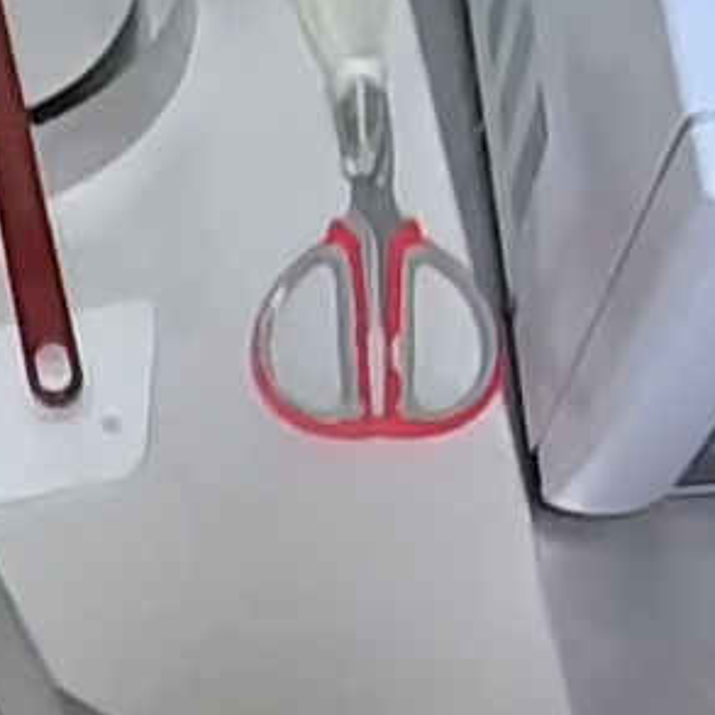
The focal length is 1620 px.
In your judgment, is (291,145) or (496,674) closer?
(496,674)

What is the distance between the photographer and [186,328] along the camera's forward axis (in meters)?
0.658

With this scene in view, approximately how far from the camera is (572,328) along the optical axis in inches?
25.64

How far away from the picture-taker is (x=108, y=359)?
648 mm

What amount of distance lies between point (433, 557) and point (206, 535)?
0.087 metres

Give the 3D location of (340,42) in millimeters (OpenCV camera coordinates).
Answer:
(-8, -133, 702)

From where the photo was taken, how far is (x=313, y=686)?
1.956 feet

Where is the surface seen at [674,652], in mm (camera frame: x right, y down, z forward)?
(123, 114, 633)

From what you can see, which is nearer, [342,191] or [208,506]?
[208,506]

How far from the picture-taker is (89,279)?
2.177 feet

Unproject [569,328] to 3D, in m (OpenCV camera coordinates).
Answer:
(0.083, -0.011, 0.652)

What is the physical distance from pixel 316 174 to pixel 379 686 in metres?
0.220

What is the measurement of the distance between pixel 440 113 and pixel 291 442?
0.173m

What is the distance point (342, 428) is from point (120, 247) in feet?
0.401

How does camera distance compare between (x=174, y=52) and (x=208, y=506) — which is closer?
(x=208, y=506)

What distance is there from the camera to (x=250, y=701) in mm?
593

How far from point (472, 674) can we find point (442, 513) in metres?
0.063

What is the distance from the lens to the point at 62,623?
1.981 ft

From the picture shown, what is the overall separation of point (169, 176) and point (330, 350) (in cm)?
10.6

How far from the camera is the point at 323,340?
65.5cm

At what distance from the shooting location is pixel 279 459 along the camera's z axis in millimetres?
632
